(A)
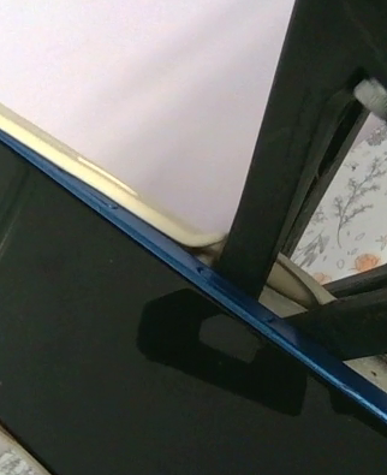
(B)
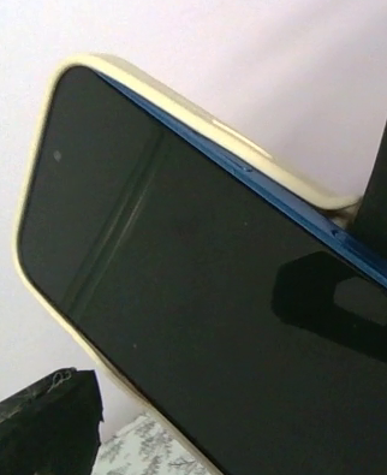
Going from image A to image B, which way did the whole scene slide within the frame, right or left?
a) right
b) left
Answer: a
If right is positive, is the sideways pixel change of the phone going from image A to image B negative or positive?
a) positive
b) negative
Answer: a
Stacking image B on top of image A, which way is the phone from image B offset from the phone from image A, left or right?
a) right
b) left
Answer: a
